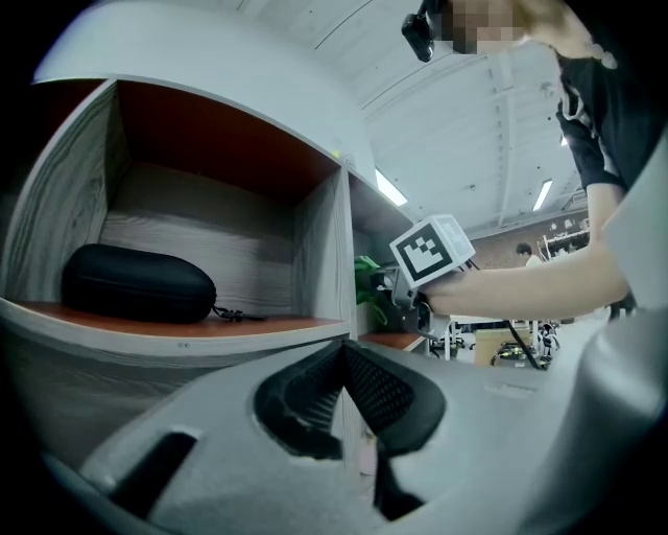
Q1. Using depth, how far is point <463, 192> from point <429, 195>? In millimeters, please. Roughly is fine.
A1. 729

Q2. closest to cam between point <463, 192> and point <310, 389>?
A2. point <310, 389>

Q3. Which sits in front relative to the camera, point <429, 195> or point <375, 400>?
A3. point <375, 400>

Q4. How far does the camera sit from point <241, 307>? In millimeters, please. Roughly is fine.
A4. 198

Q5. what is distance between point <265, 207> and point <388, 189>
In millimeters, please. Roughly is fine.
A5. 2113

